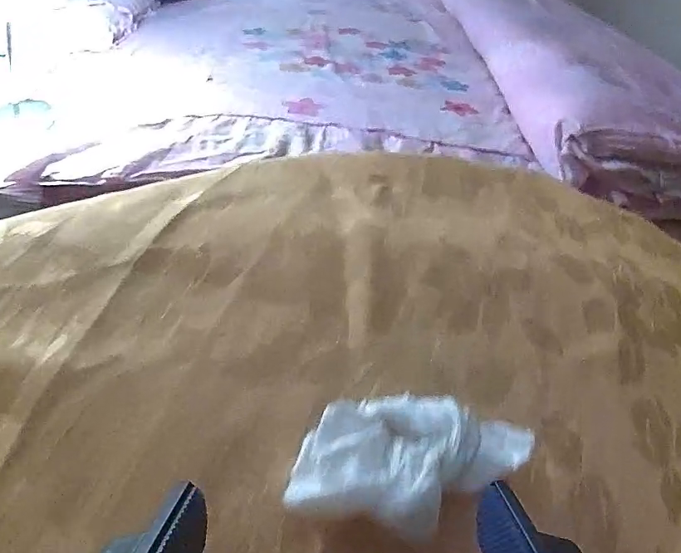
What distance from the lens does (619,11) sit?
2.798m

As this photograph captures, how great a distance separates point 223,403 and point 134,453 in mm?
33

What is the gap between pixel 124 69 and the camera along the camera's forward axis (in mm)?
756

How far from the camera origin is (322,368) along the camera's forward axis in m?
0.175

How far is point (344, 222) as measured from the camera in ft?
0.795

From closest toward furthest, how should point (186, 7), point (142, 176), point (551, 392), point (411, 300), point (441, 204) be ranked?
point (551, 392), point (411, 300), point (441, 204), point (142, 176), point (186, 7)

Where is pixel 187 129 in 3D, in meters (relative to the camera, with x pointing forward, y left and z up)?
(0.603, 0.187, 0.188)

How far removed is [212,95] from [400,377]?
2.043ft

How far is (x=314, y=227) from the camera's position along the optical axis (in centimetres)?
23.3

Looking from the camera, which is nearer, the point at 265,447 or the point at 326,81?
the point at 265,447

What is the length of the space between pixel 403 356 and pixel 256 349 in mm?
53

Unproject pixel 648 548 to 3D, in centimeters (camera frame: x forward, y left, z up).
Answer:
(13.7, -11.0, -9.0)

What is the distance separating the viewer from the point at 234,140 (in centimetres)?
59.2

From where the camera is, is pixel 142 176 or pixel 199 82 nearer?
pixel 142 176

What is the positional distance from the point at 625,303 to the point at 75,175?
0.566 meters

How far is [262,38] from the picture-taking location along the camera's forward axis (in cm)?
91.3

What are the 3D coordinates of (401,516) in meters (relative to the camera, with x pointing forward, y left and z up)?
(0.119, -0.016, -0.060)

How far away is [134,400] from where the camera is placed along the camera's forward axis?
0.502 feet

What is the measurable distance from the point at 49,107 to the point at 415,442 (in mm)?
747

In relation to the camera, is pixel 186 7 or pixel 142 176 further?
pixel 186 7

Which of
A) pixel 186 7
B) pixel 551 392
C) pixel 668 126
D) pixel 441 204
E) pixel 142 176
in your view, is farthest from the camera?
pixel 186 7

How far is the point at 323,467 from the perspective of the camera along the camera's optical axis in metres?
0.130

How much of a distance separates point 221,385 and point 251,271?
0.056m
